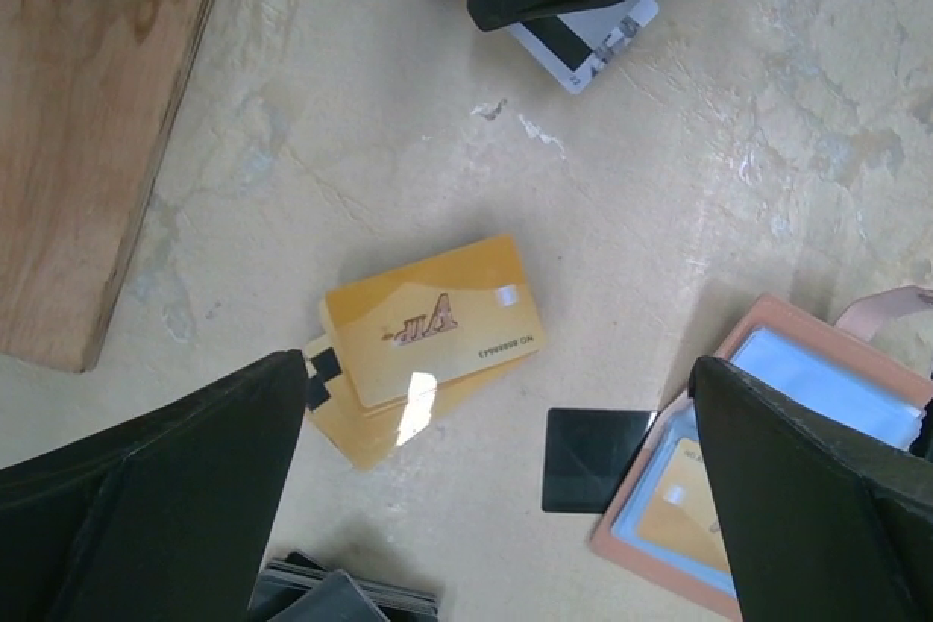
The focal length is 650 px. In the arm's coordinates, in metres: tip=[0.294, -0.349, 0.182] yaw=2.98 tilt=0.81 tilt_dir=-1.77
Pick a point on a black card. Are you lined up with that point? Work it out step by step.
Black card: at (595, 436)
Spot straight below the gripper: (498, 309)
Gap right in the image ≈ 0.048 m
Gap up in the image ≈ -0.066 m
Image right, in the arm's axes = (cos(yaw), sin(yaw)) = (cos(2.98), sin(2.98)) = (-0.987, 0.161)
Image up, in the arm's axes = (-sin(yaw), cos(yaw)) = (-0.161, -0.987)
Move = gap right * image right + gap up * image up = 0.048 * (-0.987, 0.161) + (-0.066) * (-0.161, -0.987) = (-0.037, 0.073) m
New position = tip + move = (0.294, -0.349) + (-0.037, 0.073) = (0.257, -0.276) m
Length of the move = sqrt((-0.037)^2 + 0.073^2) = 0.082 m
Lined up (within 0.02 m)? 0.082 >= 0.02, so no
